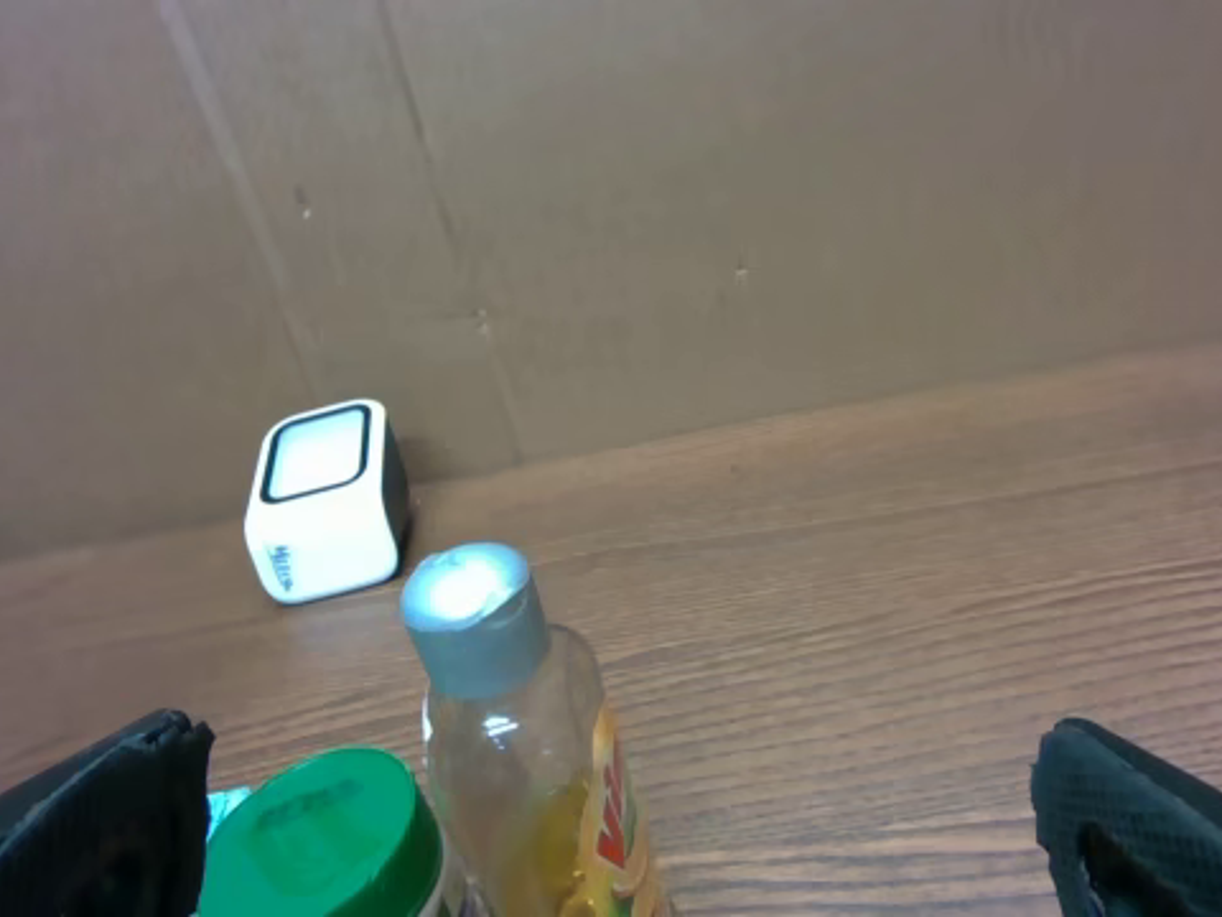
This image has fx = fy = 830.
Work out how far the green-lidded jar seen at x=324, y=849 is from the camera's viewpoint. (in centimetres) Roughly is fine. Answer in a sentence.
The depth of the green-lidded jar seen at x=324, y=849 is 23 cm.
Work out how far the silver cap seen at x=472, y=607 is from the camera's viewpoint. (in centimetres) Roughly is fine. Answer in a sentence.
The depth of the silver cap seen at x=472, y=607 is 18 cm.
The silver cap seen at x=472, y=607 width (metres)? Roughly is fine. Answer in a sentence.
To grasp the silver cap seen at x=472, y=607, the gripper must open about 0.03 m.
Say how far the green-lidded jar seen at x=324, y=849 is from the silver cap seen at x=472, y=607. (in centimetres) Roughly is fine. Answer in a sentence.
The estimated distance from the silver cap seen at x=472, y=607 to the green-lidded jar seen at x=324, y=849 is 11 cm.
